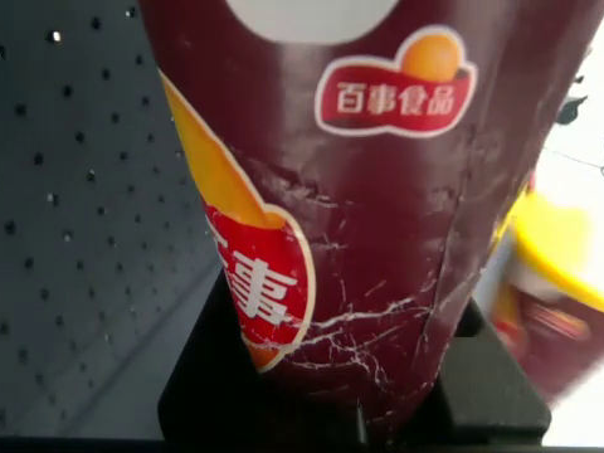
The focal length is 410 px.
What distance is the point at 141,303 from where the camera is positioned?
311 millimetres

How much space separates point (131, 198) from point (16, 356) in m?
0.11

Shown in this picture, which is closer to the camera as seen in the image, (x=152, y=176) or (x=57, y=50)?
(x=57, y=50)

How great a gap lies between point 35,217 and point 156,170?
0.09m

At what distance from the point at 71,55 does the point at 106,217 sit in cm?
9.2

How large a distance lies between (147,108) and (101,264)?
0.10 meters

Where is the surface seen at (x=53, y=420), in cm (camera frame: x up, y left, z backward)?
(-12.6, 16.1, -26.0)

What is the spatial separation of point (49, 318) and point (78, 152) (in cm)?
9.7

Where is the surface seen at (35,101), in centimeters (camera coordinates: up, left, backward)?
(5.7, 12.1, -18.3)

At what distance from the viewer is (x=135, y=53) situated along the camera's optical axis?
0.23 meters

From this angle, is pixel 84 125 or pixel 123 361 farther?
pixel 123 361

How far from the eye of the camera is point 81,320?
10.07 inches

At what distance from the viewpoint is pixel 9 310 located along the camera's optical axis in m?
0.20

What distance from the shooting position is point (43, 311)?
0.23 m

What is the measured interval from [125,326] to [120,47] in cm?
19.2

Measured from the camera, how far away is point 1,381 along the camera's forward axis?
214 millimetres

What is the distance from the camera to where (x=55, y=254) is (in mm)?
221

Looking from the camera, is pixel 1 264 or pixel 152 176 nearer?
pixel 1 264

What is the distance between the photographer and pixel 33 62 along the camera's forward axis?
17.8cm

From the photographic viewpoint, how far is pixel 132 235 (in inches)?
10.84

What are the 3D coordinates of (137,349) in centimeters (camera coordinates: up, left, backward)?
(-9.7, 12.9, -32.0)
